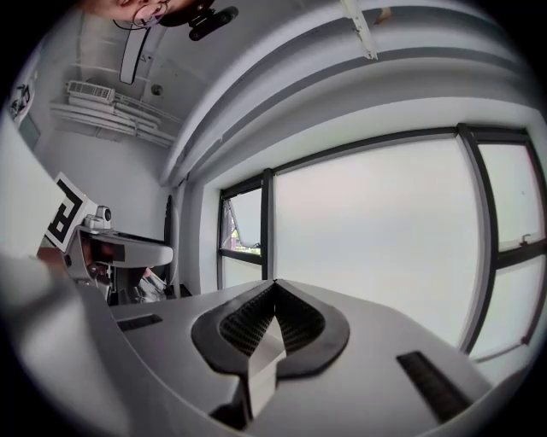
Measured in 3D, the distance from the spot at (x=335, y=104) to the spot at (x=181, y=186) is 2.3 meters.
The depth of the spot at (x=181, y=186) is 1.8 meters.
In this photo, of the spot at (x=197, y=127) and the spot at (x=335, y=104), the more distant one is the spot at (x=197, y=127).
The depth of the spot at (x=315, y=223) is 1.0 meters.
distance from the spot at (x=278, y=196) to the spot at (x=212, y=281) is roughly 1.4 meters
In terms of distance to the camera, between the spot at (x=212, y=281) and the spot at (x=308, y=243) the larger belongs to the spot at (x=212, y=281).
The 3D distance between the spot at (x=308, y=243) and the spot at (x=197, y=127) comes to 2.7 meters.
